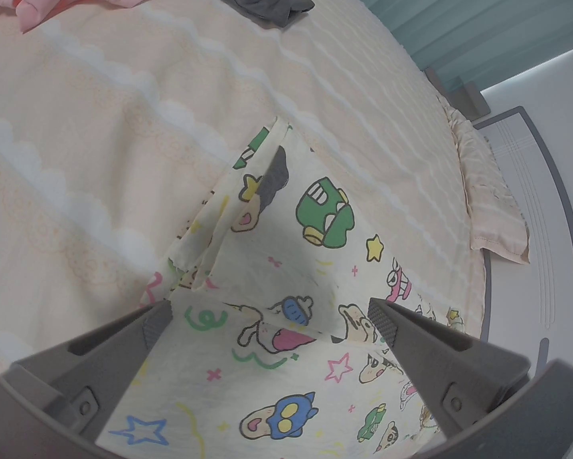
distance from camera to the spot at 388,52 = 44.0 centimeters.
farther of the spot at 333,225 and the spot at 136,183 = The spot at 333,225.
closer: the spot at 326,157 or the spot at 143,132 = The spot at 143,132.
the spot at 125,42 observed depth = 8.2 centimeters.
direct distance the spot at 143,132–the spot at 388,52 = 69.0 centimeters.
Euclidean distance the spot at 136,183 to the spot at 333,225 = 12.3 centimeters.
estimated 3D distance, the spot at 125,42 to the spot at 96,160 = 9.7 centimeters.
